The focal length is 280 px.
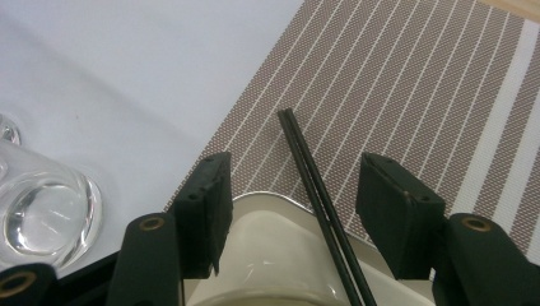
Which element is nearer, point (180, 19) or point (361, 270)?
point (361, 270)

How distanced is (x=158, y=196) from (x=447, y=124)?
7.72 inches

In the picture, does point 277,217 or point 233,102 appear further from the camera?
point 233,102

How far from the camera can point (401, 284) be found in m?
0.156

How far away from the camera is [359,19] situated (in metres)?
0.211

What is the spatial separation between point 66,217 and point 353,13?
246mm

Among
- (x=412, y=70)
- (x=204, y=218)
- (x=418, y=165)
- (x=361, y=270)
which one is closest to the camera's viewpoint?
(x=204, y=218)

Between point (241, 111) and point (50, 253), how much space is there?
147mm

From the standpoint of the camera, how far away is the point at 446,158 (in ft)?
0.585

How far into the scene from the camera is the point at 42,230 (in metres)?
0.171

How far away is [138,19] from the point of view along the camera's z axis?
0.709 feet

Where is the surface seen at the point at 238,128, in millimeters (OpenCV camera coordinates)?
(-21, -17, 187)

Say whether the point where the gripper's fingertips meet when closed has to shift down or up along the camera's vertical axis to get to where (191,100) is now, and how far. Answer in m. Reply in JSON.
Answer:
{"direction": "up", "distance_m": 0.044}

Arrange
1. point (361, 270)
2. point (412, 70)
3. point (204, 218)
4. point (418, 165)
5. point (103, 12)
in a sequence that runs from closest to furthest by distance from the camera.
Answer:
point (204, 218) < point (361, 270) < point (418, 165) < point (412, 70) < point (103, 12)

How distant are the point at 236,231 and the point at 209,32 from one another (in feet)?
0.486

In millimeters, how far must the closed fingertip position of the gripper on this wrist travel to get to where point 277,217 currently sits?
66

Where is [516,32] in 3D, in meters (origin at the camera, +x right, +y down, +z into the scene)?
(0.184, -0.090, 0.206)

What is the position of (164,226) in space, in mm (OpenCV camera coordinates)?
(-25, 17, 66)

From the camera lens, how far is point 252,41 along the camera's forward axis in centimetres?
20.8

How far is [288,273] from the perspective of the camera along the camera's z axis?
6.30 inches

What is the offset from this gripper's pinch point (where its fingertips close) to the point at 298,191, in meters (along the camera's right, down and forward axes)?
(0.009, 0.018, 0.062)

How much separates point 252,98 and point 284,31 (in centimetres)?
6.1

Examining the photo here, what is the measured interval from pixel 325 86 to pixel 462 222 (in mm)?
144

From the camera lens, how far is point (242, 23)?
0.697 ft

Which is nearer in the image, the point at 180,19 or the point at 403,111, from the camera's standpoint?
the point at 403,111

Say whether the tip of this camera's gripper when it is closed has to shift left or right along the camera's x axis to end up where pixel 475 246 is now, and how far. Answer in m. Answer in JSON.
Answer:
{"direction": "right", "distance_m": 0.035}

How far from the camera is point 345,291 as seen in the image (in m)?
0.157
